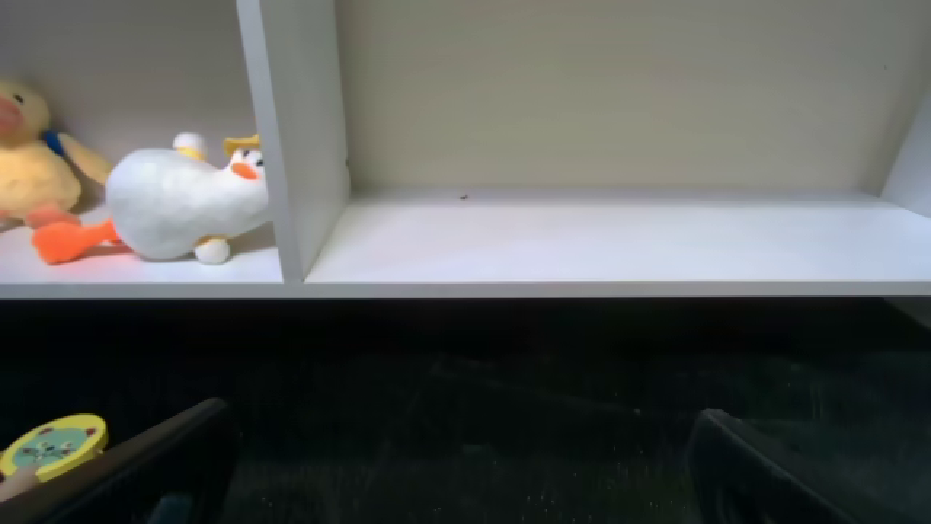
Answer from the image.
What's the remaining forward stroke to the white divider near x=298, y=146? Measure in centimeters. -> about 24.1 cm
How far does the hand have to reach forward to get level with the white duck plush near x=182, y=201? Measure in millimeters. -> about 220 mm
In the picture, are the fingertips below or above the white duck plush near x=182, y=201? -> below
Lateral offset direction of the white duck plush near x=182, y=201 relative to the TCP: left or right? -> left
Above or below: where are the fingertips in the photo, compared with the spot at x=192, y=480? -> above
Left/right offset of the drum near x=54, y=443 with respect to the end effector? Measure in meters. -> left by 0.246 m
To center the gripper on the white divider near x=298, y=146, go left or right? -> left
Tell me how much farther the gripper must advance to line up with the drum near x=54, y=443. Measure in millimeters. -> about 120 mm
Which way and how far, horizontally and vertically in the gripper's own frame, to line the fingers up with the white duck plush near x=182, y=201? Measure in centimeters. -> left by 19.0 cm, then down by 3.7 cm
